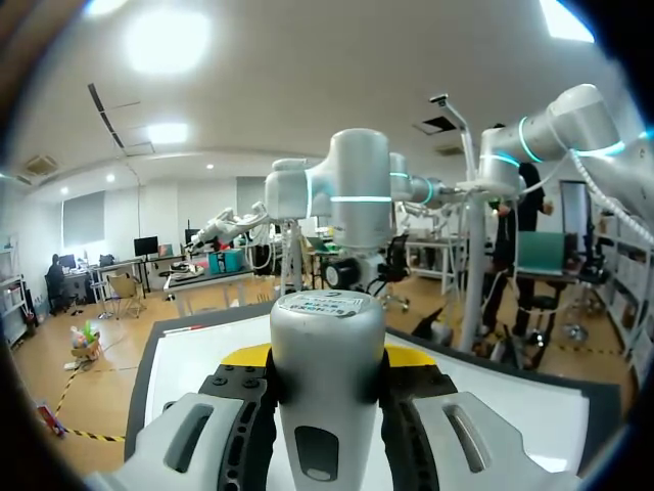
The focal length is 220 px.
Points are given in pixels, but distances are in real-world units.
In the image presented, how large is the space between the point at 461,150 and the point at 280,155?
149.15 inches

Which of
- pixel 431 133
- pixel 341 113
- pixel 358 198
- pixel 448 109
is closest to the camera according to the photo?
pixel 358 198

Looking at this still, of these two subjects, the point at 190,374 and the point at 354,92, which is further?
the point at 354,92

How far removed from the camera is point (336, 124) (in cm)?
291.3

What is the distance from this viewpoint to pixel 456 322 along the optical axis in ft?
6.214

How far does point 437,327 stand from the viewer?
1222 mm

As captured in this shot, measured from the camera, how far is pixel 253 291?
3504mm

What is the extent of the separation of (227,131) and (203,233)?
211.7 centimetres

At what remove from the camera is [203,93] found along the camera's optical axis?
1552mm

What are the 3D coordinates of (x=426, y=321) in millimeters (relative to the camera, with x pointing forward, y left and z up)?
(1168, -565, -409)

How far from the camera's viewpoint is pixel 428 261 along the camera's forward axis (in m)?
3.706

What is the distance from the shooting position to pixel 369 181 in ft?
0.994

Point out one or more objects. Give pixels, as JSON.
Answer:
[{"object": "probe", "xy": [327, 378]}]

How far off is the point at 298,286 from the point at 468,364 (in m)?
2.263

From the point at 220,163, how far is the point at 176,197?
56.78 inches

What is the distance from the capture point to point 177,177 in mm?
3778

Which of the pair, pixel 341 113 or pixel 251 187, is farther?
pixel 251 187

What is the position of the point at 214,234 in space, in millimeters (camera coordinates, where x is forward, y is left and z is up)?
(1533, 937, 149)
